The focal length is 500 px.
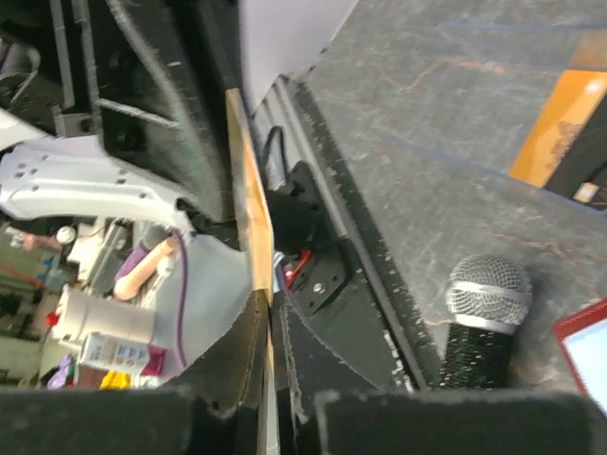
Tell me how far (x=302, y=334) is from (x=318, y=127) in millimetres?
538

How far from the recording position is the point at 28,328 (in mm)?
4853

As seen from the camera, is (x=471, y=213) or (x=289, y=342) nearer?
(x=289, y=342)

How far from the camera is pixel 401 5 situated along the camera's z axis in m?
0.550

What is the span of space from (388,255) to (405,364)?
100mm

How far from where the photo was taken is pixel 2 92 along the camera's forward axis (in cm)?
30.1

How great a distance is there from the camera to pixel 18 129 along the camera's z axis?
13.96 inches

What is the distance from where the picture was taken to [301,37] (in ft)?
2.397

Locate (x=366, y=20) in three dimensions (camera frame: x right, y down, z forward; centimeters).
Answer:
(7.5, -24.8, 60.2)

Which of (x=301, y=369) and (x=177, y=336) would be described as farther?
(x=177, y=336)

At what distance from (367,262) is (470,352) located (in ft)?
0.577

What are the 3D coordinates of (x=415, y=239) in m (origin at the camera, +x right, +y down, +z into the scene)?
(0.095, 0.010, 0.425)

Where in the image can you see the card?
[246, 196]

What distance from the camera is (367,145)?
52.4 centimetres

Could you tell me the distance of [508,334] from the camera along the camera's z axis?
1.001 ft

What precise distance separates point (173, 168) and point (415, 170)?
31.1cm

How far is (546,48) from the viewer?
37.5cm

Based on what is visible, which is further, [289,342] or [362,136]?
[362,136]
